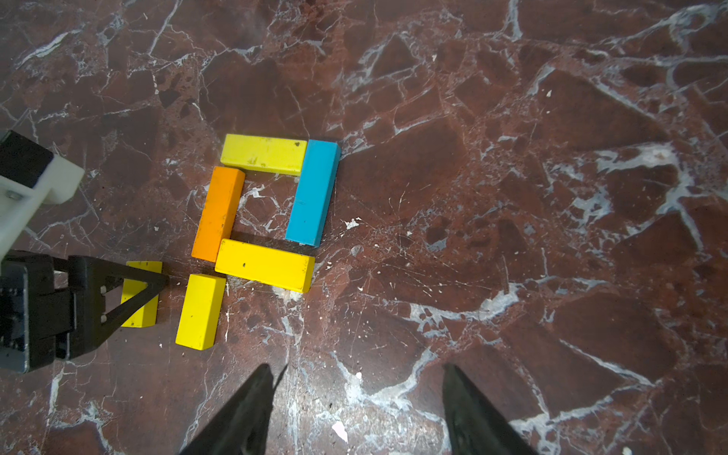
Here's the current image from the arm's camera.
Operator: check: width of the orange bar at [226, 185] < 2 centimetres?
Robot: No
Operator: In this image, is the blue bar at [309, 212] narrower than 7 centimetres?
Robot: Yes
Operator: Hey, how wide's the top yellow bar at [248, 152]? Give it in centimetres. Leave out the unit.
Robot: 3.1
